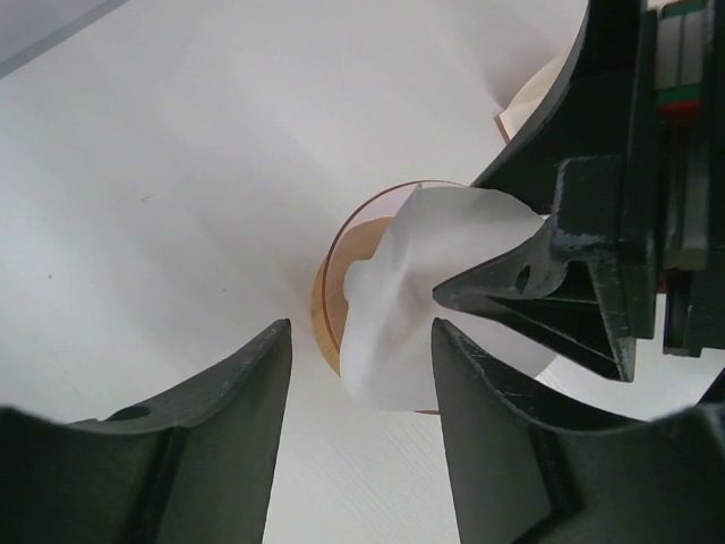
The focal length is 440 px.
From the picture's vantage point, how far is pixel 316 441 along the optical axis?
1.291ft

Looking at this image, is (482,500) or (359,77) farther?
(359,77)

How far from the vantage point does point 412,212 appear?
18.8 centimetres

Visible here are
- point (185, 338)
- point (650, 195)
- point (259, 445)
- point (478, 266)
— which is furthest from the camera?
point (185, 338)

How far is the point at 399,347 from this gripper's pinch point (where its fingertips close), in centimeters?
5.8

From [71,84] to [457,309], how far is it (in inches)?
17.26

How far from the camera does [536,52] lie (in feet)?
1.652

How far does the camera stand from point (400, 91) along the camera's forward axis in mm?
469

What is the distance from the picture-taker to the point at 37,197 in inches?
15.55

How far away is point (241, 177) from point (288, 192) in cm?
4.6

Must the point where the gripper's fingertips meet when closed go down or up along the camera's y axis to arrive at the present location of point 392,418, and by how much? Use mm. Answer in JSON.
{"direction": "down", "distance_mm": 114}

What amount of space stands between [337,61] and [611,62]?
392mm

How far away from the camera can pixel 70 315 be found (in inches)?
15.03

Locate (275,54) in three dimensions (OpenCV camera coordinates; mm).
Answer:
(-94, -228, 455)

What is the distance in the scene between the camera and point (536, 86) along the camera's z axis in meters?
0.463

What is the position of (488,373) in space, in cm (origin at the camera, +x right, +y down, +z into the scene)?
(2.7, 2.1, 9.6)

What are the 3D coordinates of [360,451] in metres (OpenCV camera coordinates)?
(-0.005, 0.158, 0.397)

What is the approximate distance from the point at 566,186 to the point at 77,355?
418 mm

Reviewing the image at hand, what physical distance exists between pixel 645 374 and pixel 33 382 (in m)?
0.574

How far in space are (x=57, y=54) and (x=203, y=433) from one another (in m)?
0.501

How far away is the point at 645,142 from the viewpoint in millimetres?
82

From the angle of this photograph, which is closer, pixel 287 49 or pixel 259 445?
pixel 259 445

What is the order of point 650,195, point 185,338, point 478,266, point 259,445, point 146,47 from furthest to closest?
point 146,47
point 185,338
point 478,266
point 259,445
point 650,195

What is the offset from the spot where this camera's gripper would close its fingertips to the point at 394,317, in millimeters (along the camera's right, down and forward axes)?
(15, 1, 48)

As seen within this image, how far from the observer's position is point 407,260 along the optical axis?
0.189m

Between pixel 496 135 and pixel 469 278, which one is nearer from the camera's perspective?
pixel 469 278

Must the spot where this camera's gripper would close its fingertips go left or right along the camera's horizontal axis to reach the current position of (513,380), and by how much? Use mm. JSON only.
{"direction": "right", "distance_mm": 33}
